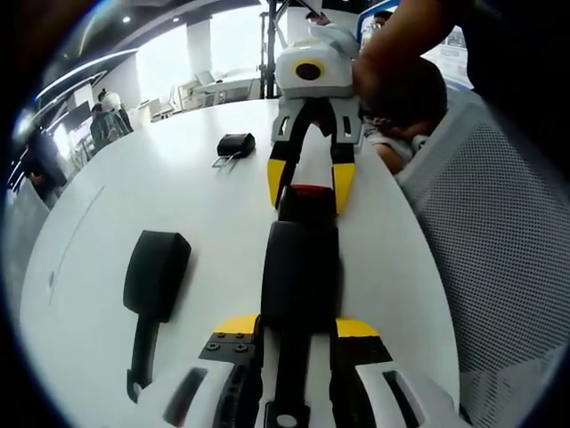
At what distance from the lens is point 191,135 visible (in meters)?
0.34

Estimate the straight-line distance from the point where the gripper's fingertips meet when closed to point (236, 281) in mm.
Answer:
59

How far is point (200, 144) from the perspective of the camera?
11.96 inches

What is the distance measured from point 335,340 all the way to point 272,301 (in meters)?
0.05

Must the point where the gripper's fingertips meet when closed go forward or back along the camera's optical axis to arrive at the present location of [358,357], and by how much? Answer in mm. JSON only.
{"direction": "back", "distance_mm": 51}

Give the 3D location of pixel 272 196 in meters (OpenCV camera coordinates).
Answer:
(-0.022, -0.032, 0.188)

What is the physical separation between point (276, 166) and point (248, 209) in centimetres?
5.3

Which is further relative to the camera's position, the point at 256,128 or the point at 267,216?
the point at 256,128

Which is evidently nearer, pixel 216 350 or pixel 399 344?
pixel 216 350

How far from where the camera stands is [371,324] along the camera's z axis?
0.12 meters

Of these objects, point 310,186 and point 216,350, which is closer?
point 216,350

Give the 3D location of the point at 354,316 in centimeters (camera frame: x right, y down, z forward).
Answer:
(4.6, 6.6, 12.6)

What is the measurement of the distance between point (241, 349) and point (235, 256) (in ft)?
0.32

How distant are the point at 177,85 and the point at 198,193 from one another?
14.146ft

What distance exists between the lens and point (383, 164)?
10.12 inches

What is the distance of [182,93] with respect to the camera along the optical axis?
266.5cm

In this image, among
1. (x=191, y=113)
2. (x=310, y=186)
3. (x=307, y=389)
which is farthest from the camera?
(x=191, y=113)

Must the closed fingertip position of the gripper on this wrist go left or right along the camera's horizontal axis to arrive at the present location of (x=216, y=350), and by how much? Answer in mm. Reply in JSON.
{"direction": "left", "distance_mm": 38}

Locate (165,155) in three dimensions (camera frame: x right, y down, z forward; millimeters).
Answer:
(-256, -144, 291)

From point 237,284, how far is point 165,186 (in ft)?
0.65

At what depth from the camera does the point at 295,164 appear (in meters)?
0.20

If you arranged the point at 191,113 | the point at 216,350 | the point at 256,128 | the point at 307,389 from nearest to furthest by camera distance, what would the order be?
1. the point at 216,350
2. the point at 307,389
3. the point at 256,128
4. the point at 191,113

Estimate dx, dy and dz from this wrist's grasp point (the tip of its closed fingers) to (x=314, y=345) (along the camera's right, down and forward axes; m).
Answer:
(0.011, 0.023, -0.002)

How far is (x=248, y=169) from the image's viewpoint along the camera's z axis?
240 mm

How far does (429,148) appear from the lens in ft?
0.63

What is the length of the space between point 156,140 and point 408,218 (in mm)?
569

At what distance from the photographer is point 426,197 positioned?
0.20 m
